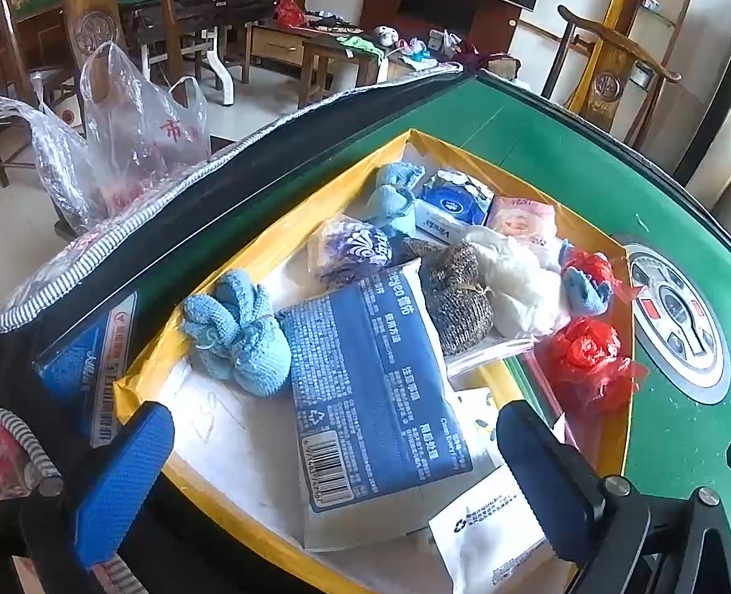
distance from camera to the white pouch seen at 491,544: 12.7 centimeters
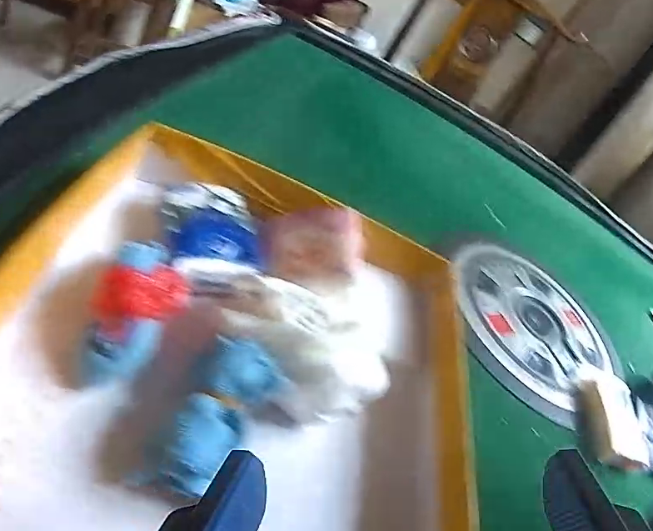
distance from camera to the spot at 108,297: 21.8 centimeters
